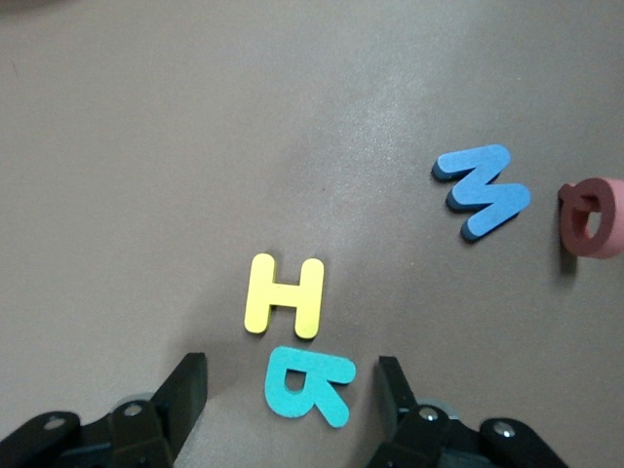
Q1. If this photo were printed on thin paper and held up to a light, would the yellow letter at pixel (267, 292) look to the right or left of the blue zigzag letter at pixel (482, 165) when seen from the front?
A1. Left.

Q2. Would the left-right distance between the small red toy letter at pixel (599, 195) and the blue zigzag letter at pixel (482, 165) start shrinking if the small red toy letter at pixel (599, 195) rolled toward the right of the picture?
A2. No.

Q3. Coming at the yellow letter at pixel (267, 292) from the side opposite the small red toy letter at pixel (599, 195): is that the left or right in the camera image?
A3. Left.

